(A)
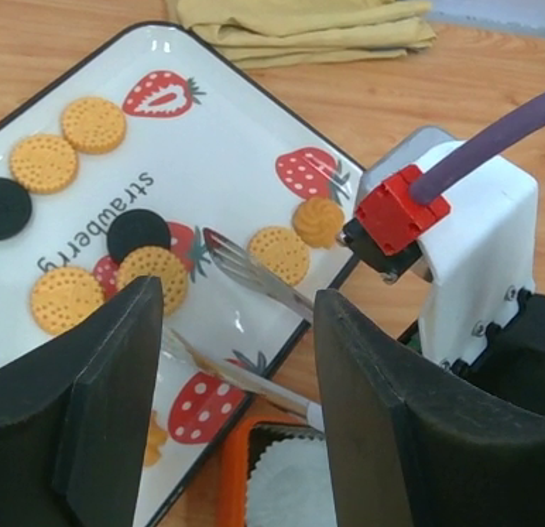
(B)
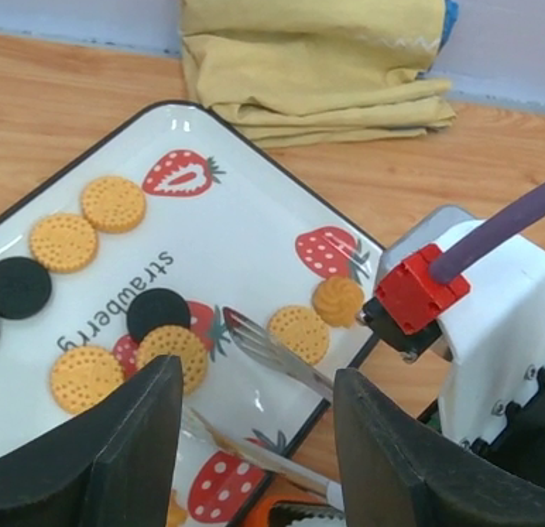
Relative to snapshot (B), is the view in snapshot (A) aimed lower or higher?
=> Lower
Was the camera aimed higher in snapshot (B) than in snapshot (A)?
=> Yes
